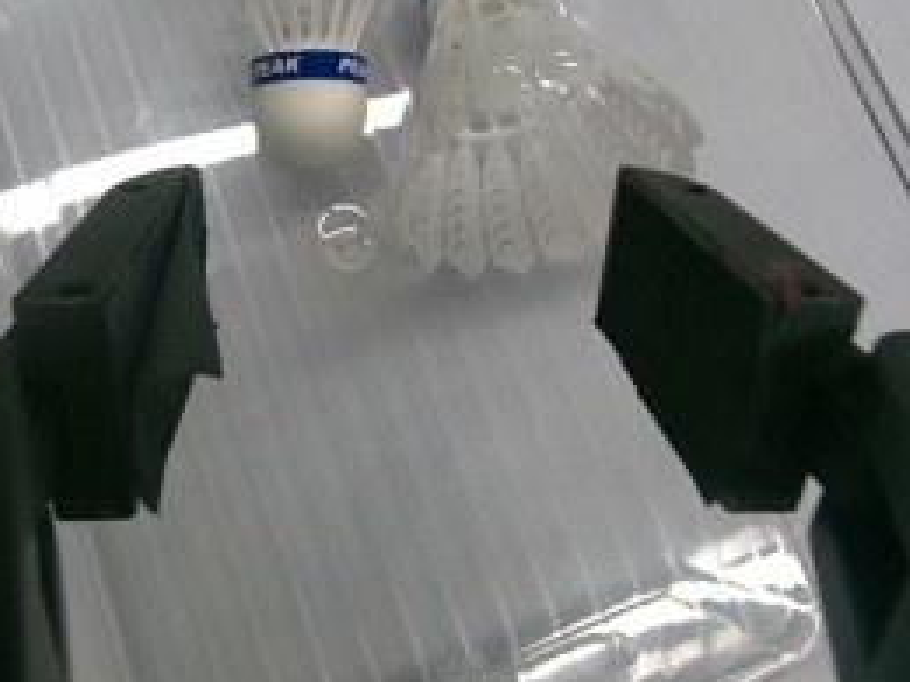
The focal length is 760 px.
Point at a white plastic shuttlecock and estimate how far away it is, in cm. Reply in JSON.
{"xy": [512, 138], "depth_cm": 18.3}
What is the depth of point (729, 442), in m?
0.084
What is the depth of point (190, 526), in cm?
16.6
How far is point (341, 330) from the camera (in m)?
0.178
